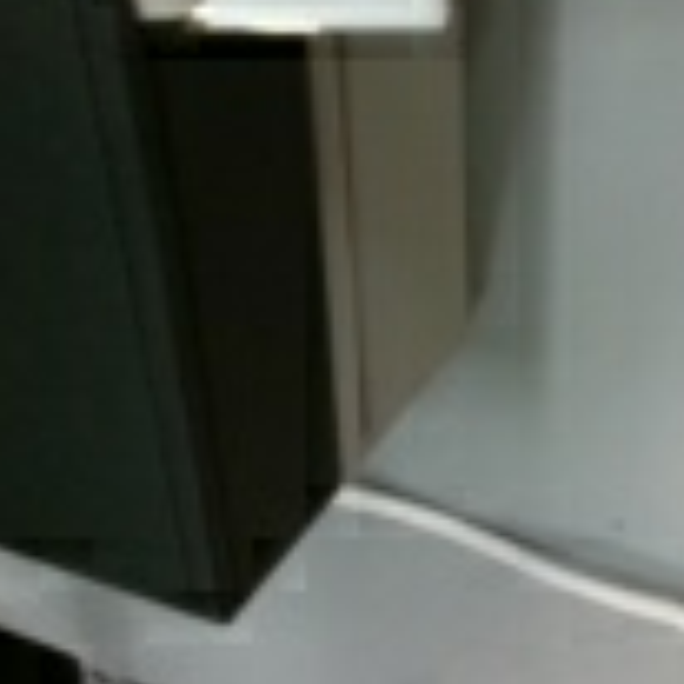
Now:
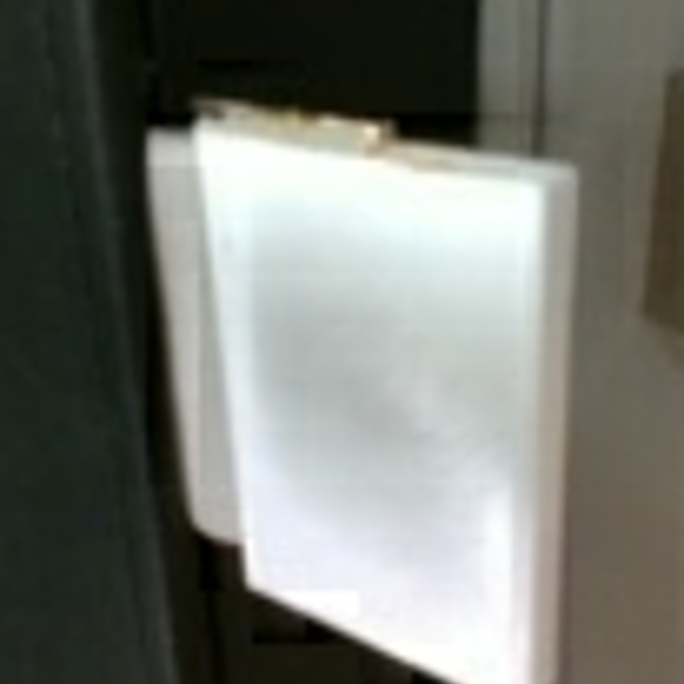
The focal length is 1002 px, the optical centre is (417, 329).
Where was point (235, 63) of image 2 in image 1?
out of view
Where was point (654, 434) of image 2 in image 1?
[416, 38]
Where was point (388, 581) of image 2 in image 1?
out of view
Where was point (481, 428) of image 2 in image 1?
out of view
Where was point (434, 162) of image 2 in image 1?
out of view
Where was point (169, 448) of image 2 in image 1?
out of view
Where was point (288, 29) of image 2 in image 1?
out of view
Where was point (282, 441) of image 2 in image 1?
out of view
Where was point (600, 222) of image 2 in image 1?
out of view
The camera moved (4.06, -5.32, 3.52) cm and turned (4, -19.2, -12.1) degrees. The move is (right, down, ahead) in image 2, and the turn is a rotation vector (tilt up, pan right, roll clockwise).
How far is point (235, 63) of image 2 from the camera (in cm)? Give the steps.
Match in image 1: out of view, so can't triangulate
Estimated depth ≈ 9.1 cm
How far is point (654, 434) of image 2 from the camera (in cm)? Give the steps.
Match in image 1: (416, 38)
Lens distortion: small
Without the rotation = (416, 38) rotated by (-4, 19.2, 12.1) degrees = (818, 139)
Disparity in y = 139 - 434 = -295 px
Pixels from centre = 139 - 329 = -190 px
Depth = (focal length · move down - pixels from centre · move ahead) / disparity = (1002 · (-5.32) - (-190) · 3.52) / (-295) = (-5330.64 - (-668.8)) / (-295) = -4661.84 / (-295) = 15.8 cm
